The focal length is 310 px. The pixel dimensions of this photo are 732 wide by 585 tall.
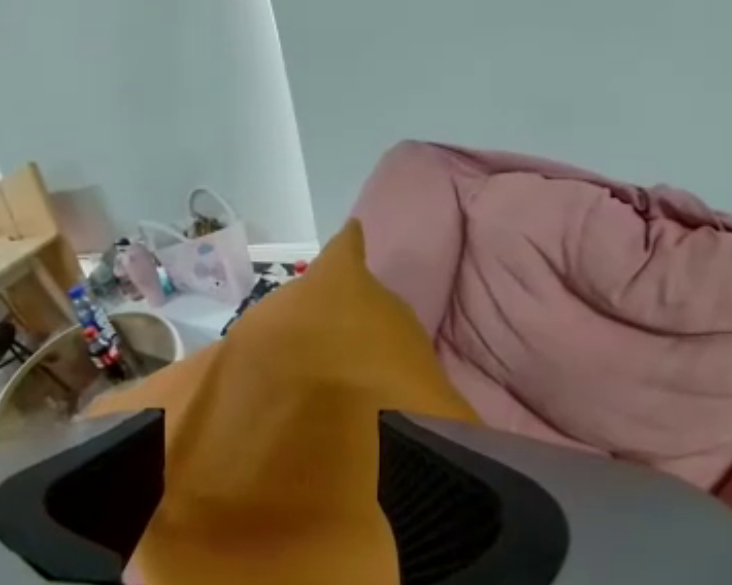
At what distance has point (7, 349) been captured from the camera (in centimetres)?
69.7

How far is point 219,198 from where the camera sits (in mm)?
852

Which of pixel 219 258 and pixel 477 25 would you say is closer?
pixel 477 25

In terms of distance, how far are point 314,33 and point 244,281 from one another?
2.283 ft

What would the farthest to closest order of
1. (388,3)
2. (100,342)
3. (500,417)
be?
(100,342) → (388,3) → (500,417)

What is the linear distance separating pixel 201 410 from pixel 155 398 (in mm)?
64

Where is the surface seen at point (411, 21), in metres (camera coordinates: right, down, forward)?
(0.116, -0.490, 0.467)

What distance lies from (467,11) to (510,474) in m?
0.681

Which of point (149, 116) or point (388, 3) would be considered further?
point (149, 116)

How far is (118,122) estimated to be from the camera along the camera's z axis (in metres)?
0.688

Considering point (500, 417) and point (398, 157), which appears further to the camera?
point (398, 157)

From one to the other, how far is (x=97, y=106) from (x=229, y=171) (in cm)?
54.0

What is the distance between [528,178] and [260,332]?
0.312 metres

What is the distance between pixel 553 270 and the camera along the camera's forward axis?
29.9 centimetres

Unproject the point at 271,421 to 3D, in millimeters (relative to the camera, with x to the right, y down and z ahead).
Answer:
(-64, 95, 212)

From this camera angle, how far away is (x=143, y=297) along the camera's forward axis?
36.16 inches

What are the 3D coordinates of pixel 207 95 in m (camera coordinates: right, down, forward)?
(-0.402, -0.533, 0.655)

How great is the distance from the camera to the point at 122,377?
0.599 meters

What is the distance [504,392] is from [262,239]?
81.3 centimetres

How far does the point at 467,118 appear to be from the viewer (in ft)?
1.884

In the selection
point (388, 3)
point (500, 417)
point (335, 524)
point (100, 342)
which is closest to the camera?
point (335, 524)

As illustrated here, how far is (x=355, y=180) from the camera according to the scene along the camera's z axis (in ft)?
2.236

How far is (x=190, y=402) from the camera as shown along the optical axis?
0.222m
